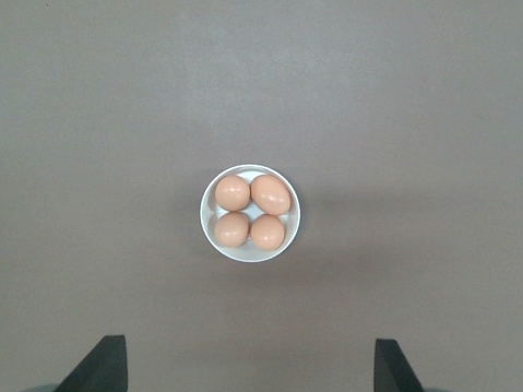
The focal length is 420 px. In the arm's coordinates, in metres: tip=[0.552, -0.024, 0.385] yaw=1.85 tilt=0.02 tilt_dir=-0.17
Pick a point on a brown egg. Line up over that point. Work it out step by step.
Brown egg: at (269, 228)
Going straight down, the gripper lands at: (273, 206)
Error right in the picture ≈ -0.006 m
Error up in the picture ≈ -0.027 m
Picture right, in the arm's axes = (cos(yaw), sin(yaw)) = (cos(1.85), sin(1.85)) = (-0.276, 0.961)
Picture up, in the arm's axes = (-sin(yaw), cos(yaw)) = (-0.961, -0.276)
Move = error right · picture right + error up · picture up = -0.006 · (-0.276, 0.961) + (-0.027) · (-0.961, -0.276) = (0.028, 0.002) m
New position = tip + move = (0.552, -0.024) + (0.028, 0.002) = (0.580, -0.022) m
Distance to move = √(0.028² + 0.002²) = 0.028 m
Lined up to begin with (within 0.02 m)? 0.028 ≥ 0.02, so no
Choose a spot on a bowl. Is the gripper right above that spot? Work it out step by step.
Bowl: at (212, 212)
Going straight down, the gripper lands at: (273, 206)
Error right in the picture ≈ -0.075 m
Error up in the picture ≈ -0.009 m
Picture right, in the arm's axes = (cos(yaw), sin(yaw)) = (cos(1.85), sin(1.85)) = (-0.276, 0.961)
Picture up, in the arm's axes = (-sin(yaw), cos(yaw)) = (-0.961, -0.276)
Move = error right · picture right + error up · picture up = -0.075 · (-0.276, 0.961) + (-0.009) · (-0.961, -0.276) = (0.029, -0.070) m
New position = tip + move = (0.552, -0.024) + (0.029, -0.070) = (0.581, -0.094) m
Distance to move = √(0.029² + (-0.070)²) = 0.076 m
Lined up (within 0.02 m)? 0.076 ≥ 0.02, so no
